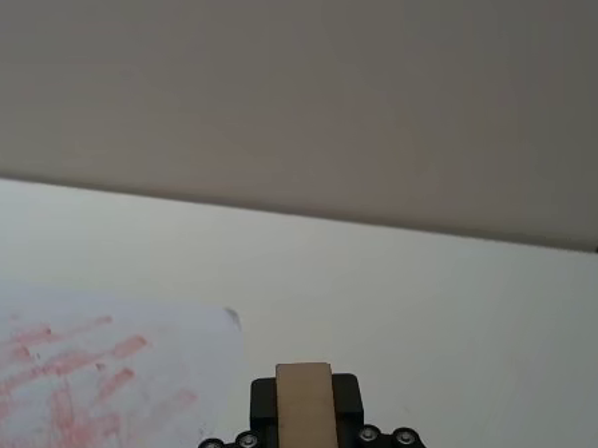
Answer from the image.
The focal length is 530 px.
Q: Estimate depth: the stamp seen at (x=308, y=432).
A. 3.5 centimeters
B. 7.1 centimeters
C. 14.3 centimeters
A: C.
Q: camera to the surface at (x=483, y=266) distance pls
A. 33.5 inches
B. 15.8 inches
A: B.
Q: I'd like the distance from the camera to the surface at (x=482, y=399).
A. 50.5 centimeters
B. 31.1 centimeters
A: B.
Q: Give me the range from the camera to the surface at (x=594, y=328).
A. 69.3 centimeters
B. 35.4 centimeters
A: B.
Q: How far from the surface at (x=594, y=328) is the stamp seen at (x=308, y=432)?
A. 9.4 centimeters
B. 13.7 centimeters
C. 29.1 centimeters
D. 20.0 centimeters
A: C.
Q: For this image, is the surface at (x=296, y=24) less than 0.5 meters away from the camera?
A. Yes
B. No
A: A.
